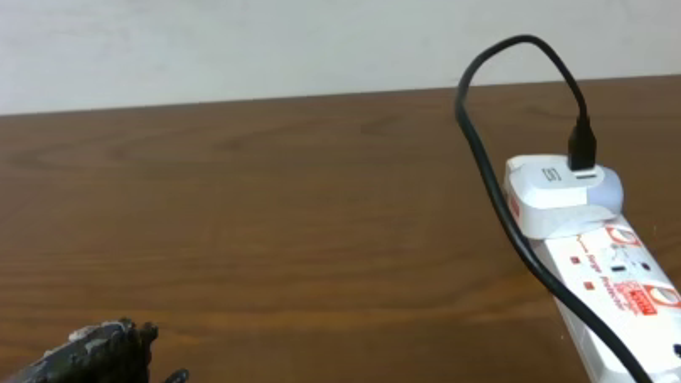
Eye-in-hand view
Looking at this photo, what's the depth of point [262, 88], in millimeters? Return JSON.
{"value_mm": 613}
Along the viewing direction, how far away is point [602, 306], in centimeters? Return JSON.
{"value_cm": 28.2}
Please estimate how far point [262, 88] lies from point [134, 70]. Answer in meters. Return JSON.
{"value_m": 0.134}
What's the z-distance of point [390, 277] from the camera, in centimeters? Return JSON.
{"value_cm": 35.7}
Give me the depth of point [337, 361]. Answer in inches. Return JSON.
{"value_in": 12.1}
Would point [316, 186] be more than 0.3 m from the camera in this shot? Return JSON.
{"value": true}
